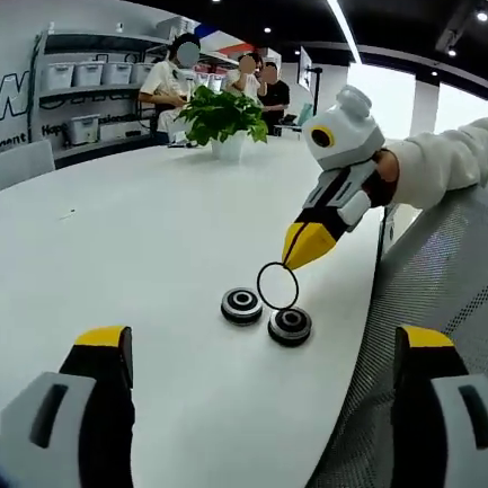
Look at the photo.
1. In the robot's view, is the small metal wheel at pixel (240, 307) narrower than 6cm?
Yes
2. With the camera as the reference point, is the small metal wheel closer or farther than the green plant?
Closer
3. If the robot picked up the green plant and carried it over to the small metal wheel, would it move up or down in the image?
Down
